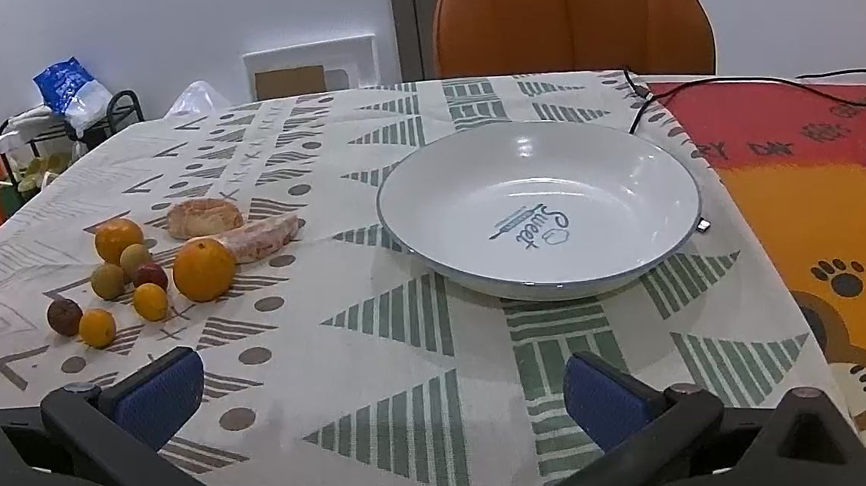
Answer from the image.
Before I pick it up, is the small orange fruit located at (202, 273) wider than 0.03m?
Yes

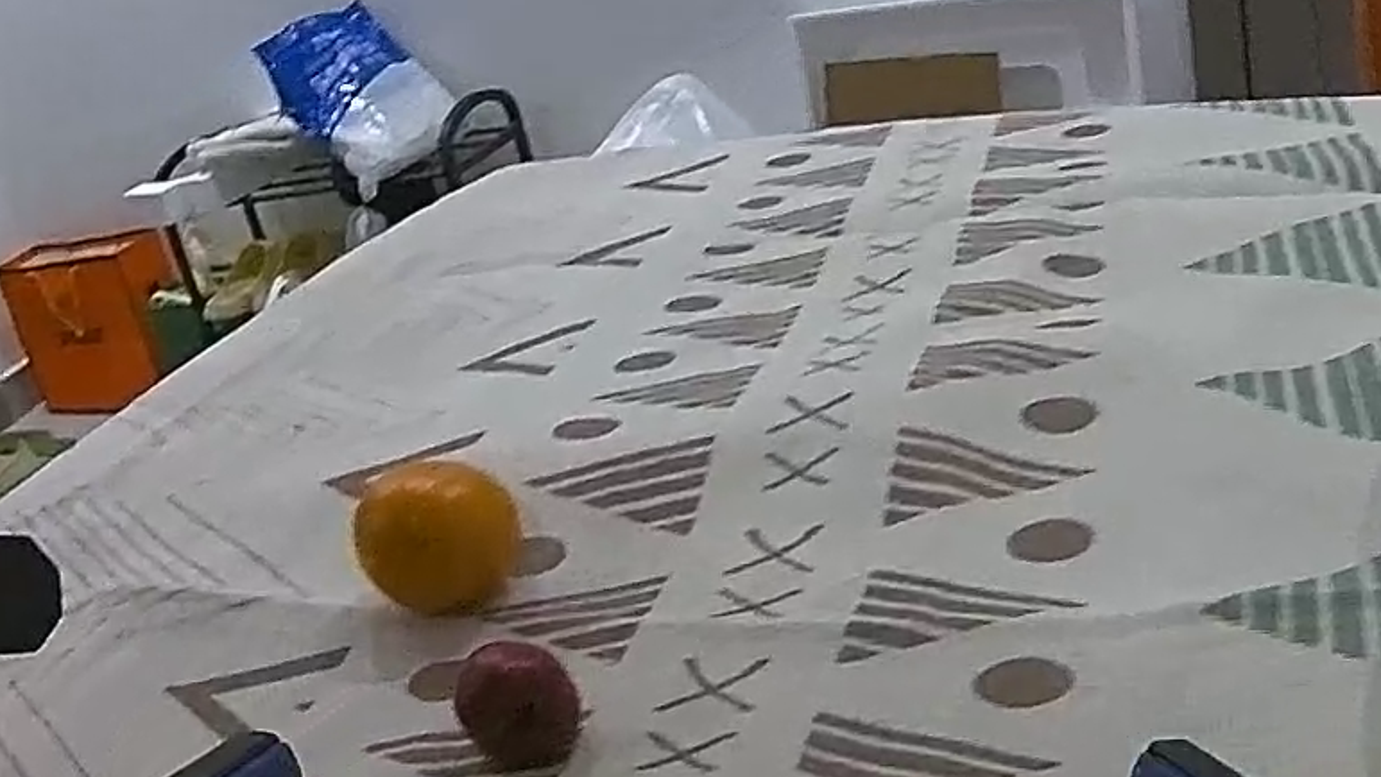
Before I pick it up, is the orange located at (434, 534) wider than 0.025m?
Yes

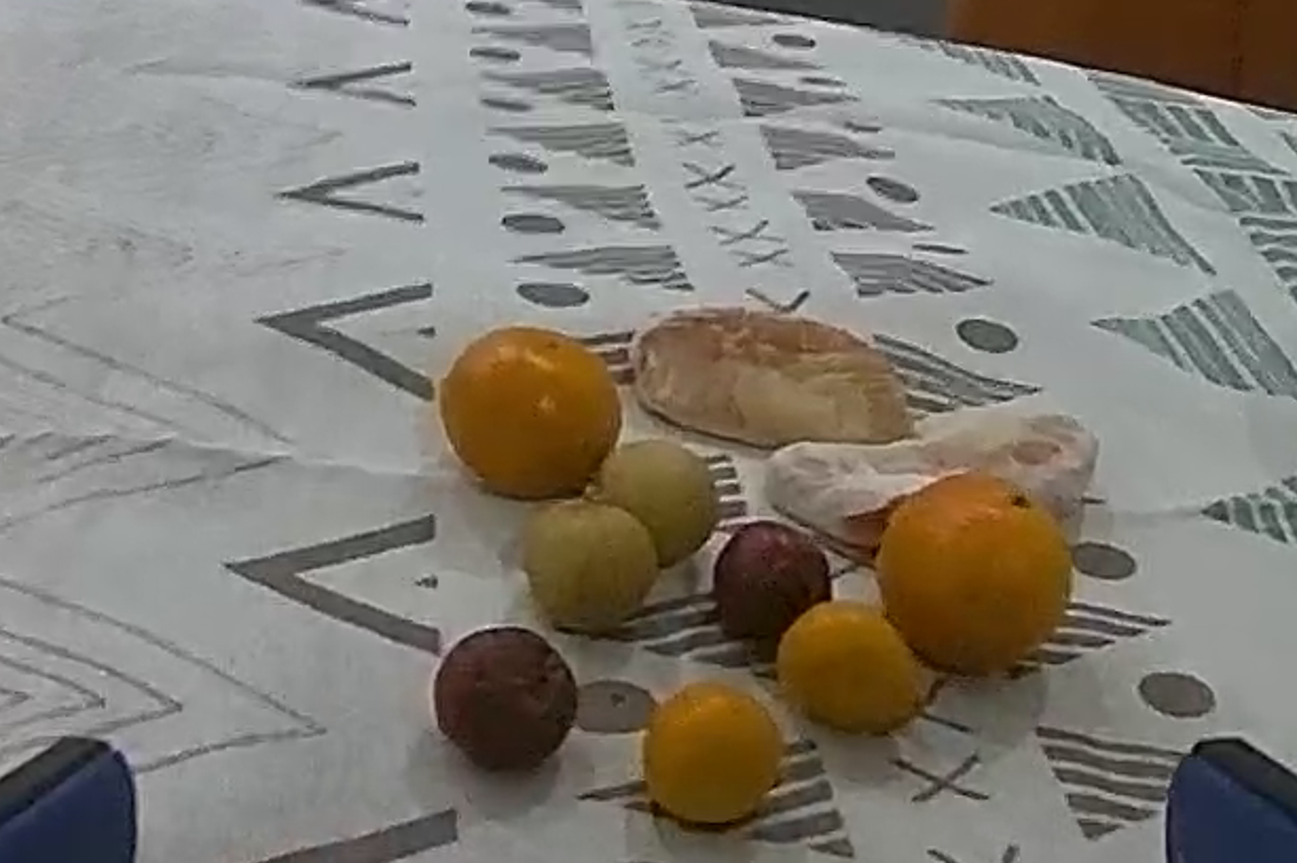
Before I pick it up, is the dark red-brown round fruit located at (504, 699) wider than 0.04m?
No

